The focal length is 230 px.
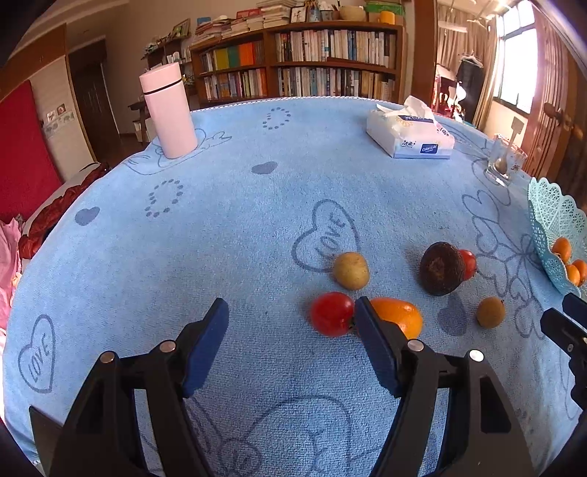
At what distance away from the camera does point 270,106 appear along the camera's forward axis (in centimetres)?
38.3

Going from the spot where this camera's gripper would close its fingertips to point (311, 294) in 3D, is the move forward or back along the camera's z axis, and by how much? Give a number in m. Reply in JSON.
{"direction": "forward", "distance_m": 0.028}

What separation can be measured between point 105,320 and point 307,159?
0.282m

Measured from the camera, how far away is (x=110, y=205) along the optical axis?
0.671 ft

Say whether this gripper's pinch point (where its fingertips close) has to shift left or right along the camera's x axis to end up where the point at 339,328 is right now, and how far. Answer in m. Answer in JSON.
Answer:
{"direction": "right", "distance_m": 0.029}

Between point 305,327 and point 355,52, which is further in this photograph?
point 355,52

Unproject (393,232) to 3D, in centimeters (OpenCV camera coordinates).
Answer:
(9.5, -0.9, 19.3)

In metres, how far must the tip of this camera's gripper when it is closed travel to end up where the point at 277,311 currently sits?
0.026

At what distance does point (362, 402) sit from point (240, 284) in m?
0.119

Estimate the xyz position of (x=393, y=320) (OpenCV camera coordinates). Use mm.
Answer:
(56, 43, 110)

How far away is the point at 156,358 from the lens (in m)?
0.063

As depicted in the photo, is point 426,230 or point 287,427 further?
point 426,230

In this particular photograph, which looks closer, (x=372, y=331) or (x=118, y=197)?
(x=372, y=331)

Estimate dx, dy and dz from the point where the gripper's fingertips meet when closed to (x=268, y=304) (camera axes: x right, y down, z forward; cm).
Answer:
(-1.5, 0.9, 2.3)

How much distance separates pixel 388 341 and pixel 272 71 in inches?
63.34

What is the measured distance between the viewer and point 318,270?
17.1cm

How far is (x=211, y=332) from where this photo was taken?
0.089m

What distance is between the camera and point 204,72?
143.0 centimetres

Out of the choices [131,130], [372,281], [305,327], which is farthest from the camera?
[131,130]

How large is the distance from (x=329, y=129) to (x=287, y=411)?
0.371 metres

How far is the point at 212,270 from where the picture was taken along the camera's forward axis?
0.173m

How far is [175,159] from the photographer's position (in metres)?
0.316

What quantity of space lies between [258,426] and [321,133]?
36.7 cm

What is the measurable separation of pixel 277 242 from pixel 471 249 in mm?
194

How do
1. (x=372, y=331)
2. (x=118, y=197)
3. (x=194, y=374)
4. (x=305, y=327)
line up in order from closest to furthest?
1. (x=194, y=374)
2. (x=372, y=331)
3. (x=305, y=327)
4. (x=118, y=197)

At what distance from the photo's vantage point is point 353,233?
0.638ft

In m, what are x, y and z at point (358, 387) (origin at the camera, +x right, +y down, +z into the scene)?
(0.041, 0.089, 0.113)
